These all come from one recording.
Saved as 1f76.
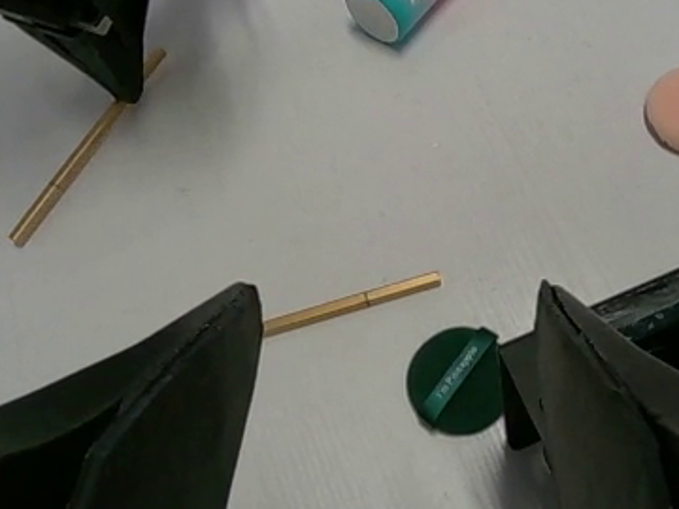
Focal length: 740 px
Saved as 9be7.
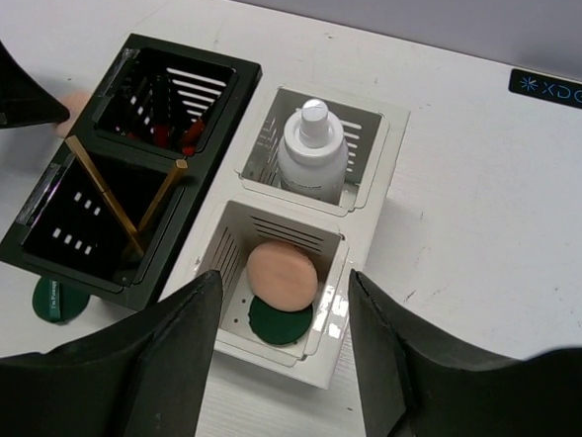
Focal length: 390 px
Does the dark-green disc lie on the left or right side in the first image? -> right
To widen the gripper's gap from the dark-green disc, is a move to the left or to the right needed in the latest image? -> right
